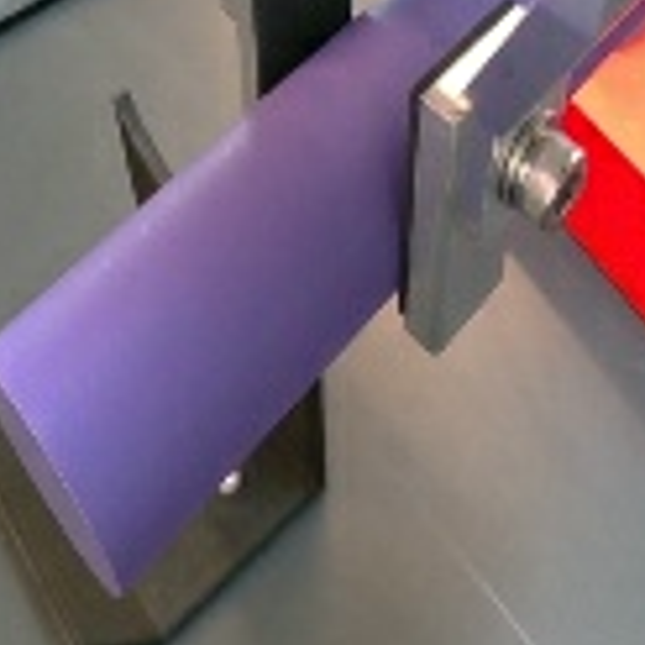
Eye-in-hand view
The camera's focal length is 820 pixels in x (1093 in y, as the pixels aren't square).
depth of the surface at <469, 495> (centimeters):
31.6
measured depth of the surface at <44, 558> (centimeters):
27.5
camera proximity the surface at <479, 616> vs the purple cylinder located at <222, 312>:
purple cylinder located at <222, 312>
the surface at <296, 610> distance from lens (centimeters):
29.6
